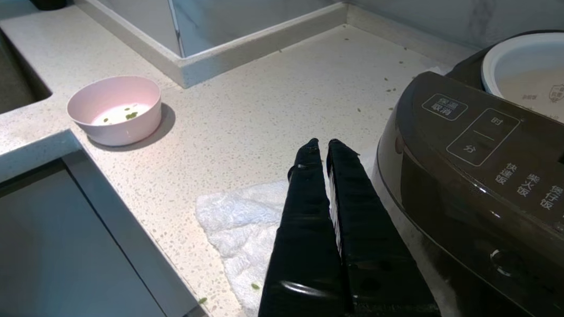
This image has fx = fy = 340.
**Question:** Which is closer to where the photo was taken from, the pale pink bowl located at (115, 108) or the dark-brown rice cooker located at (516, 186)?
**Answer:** dark-brown rice cooker

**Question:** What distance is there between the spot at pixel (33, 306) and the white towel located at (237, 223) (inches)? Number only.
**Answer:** 20.6

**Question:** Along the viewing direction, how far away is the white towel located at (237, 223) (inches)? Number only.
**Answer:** 13.9

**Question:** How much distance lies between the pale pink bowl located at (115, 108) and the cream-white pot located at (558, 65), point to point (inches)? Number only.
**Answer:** 22.0

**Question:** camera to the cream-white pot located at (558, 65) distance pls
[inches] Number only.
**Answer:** 13.0

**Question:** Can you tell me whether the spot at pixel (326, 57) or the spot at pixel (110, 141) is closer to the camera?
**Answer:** spot at pixel (110, 141)

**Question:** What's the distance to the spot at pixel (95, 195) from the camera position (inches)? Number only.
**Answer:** 23.3

